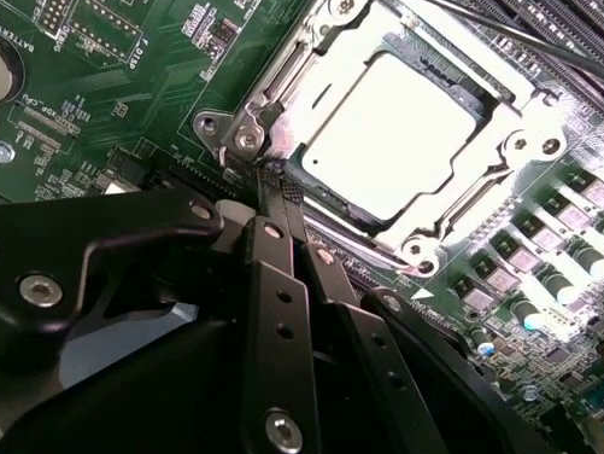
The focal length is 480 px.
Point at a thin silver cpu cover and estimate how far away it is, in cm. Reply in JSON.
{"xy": [333, 46], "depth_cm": 13.3}
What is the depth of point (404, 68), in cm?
13.4
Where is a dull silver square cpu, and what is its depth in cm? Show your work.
Pixel: (393, 138)
Edges: (348, 200), (435, 86)
Span in pixels = √((435 - 348)² + (200 - 86)²) = 143 px
Physical span ≈ 4.2 cm
Depth = focal length · physical span / span in pixels = 480 · 4.2 / 143 = 14.1 cm
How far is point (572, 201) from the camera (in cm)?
15.9
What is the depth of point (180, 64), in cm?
14.3
